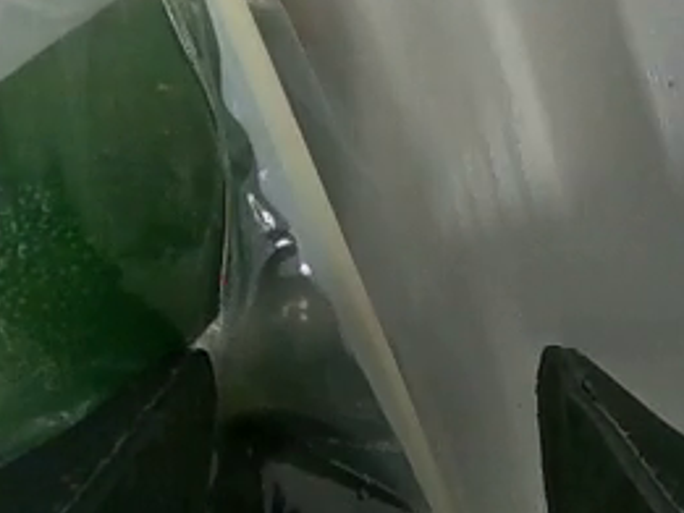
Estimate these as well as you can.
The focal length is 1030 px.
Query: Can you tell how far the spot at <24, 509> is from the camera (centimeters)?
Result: The spot at <24, 509> sits about 8.9 centimeters away.
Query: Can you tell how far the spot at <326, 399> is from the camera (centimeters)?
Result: The spot at <326, 399> sits about 14.9 centimeters away.
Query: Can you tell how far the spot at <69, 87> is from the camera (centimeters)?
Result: The spot at <69, 87> sits about 14.5 centimeters away.
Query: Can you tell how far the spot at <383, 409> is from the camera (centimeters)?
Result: The spot at <383, 409> sits about 14.8 centimeters away.
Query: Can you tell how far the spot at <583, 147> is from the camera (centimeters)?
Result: The spot at <583, 147> sits about 14.2 centimeters away.
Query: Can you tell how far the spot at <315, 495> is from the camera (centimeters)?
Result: The spot at <315, 495> sits about 14.9 centimeters away.
